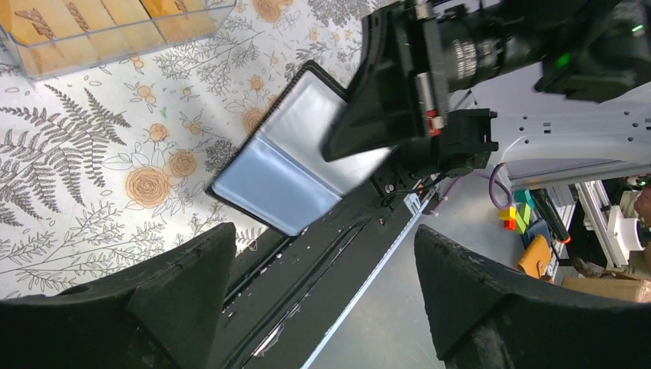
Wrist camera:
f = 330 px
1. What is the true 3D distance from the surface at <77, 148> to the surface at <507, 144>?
18.9 inches
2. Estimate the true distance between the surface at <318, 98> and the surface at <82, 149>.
8.8 inches
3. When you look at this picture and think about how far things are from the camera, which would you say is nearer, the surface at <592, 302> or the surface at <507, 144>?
The surface at <592, 302>
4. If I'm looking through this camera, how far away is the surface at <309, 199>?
11.8 inches
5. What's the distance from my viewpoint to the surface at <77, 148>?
11.6 inches
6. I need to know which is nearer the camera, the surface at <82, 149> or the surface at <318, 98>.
The surface at <318, 98>
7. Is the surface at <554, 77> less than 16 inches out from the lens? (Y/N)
Y
